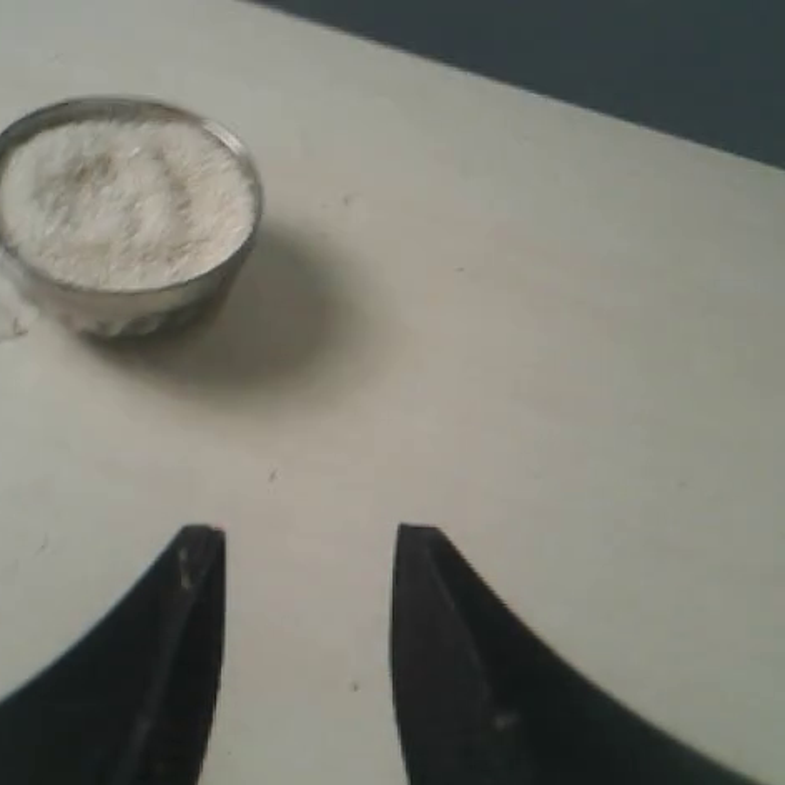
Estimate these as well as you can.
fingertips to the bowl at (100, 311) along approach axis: 262 mm
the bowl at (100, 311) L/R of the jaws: left
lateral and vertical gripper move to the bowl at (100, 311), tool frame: left: 97 mm; down: 37 mm
